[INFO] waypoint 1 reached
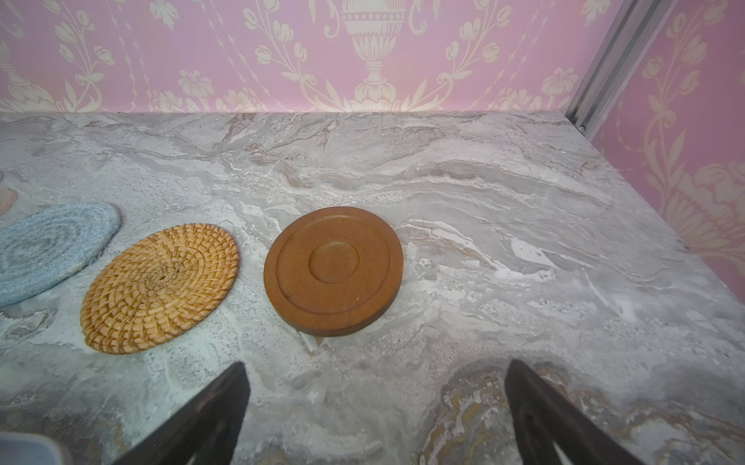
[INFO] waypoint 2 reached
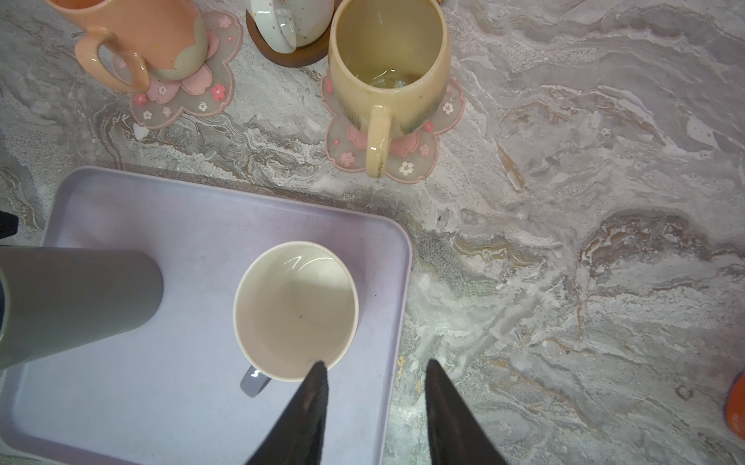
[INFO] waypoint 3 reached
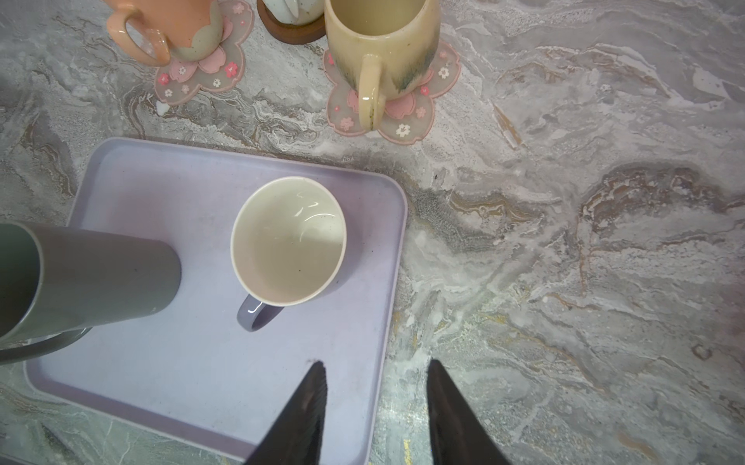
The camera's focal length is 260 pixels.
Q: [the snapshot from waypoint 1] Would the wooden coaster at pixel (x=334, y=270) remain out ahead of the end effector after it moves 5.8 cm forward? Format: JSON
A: {"value": true}
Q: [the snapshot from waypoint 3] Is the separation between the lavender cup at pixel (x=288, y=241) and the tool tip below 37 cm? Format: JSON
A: {"value": true}
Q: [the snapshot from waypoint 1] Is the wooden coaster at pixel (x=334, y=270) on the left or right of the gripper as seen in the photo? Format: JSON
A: {"value": "left"}
